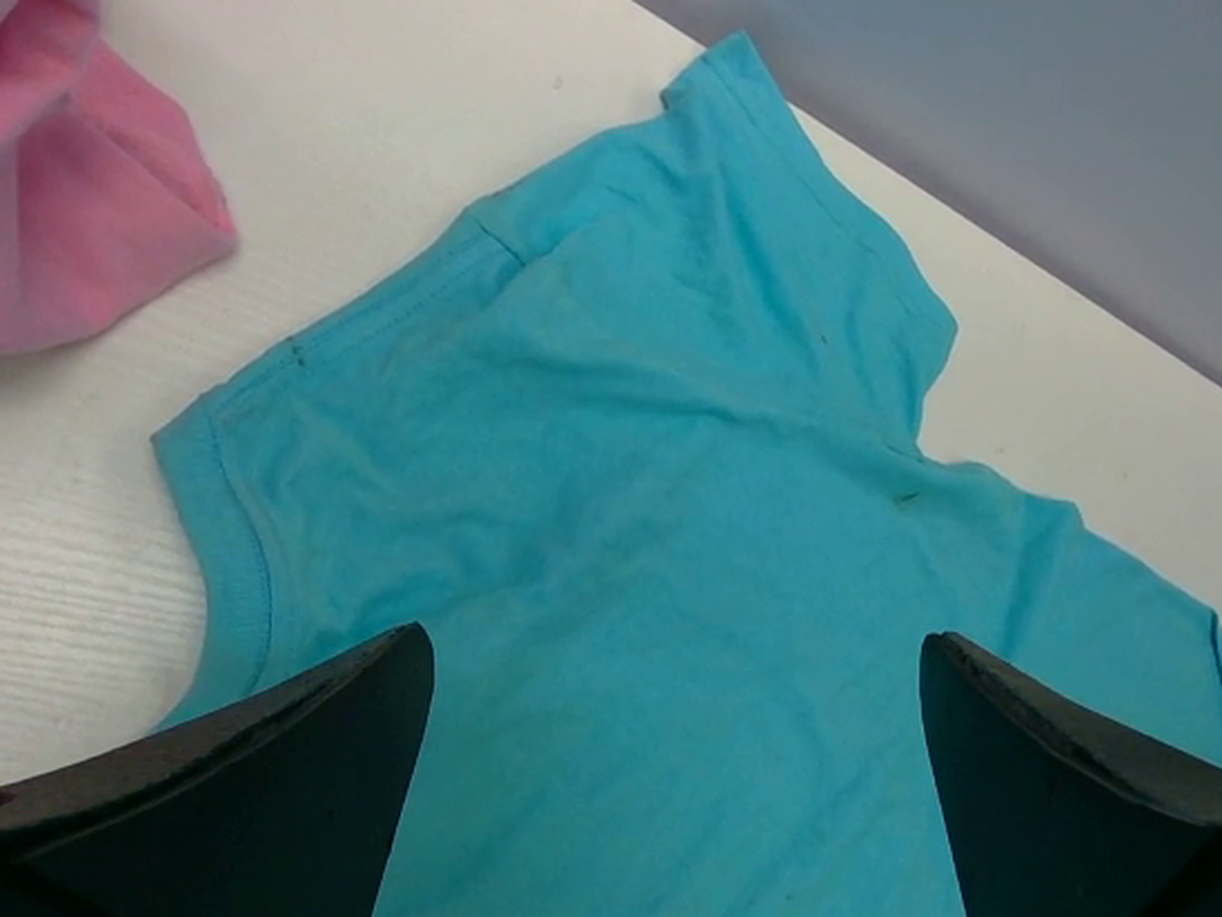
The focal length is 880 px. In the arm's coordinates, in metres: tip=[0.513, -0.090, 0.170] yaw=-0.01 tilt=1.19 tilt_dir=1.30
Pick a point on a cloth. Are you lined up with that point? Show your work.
Cloth: pixel (602, 444)
Going straight down, the gripper lands at: (447, 686)
Offset right in the image ≈ 0.046 m
Offset up in the image ≈ 0.085 m
Image right, in the arm's axes = (cos(yaw), sin(yaw)) = (cos(-0.01), sin(-0.01)) = (1.000, -0.010)
Image up, in the arm's axes = (-sin(yaw), cos(yaw)) = (0.010, 1.000)
Move = offset right × image right + offset up × image up = 0.046 × (1.000, -0.010) + 0.085 × (0.010, 1.000) = (0.047, 0.085) m
New position = tip + move = (0.513, -0.090) + (0.047, 0.085) = (0.560, -0.005) m
Distance to move = √(0.047² + 0.085²) = 0.097 m
Lined up (within 0.02 m)? 0.097 ≥ 0.02, so no
